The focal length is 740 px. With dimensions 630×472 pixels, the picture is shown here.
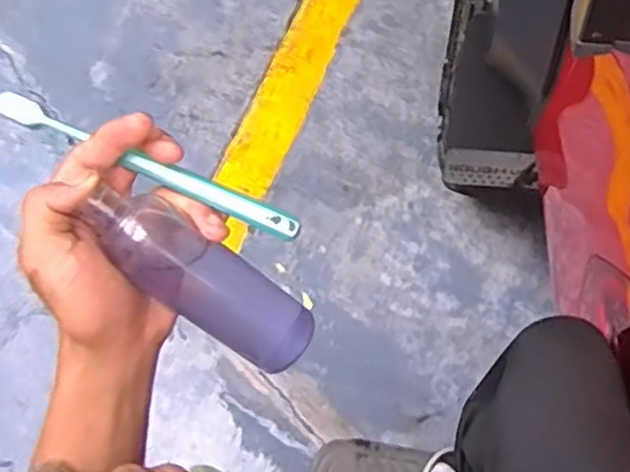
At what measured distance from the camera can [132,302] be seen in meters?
0.40

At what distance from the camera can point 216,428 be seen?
1814 mm

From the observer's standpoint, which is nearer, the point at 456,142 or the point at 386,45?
the point at 456,142

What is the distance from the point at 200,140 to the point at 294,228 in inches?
69.48

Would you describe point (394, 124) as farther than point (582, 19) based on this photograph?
Yes

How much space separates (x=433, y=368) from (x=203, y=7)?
1.35 m

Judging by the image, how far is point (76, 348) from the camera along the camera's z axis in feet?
1.29

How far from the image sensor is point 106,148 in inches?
16.01

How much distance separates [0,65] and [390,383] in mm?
1431

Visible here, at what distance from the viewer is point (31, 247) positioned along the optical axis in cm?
37.9

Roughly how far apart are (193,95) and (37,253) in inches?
73.77

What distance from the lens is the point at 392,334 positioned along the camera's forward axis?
1828 mm

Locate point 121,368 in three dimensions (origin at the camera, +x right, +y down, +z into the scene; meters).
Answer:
(-0.102, 0.070, 0.409)

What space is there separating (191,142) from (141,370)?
1.73 metres

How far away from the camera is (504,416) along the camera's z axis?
27.07 inches

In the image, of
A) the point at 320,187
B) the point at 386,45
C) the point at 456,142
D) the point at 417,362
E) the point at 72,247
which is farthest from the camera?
the point at 386,45

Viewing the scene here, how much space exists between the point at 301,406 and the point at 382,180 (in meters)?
0.65

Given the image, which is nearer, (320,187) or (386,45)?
(320,187)

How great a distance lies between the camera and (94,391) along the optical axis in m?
0.41

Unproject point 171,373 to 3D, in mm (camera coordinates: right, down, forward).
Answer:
(-344, 331, 1843)

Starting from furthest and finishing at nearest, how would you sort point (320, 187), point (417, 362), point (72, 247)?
point (320, 187) → point (417, 362) → point (72, 247)

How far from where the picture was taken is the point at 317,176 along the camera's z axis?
79.87 inches

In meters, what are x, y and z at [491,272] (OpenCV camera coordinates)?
(0.454, 0.093, 1.866)
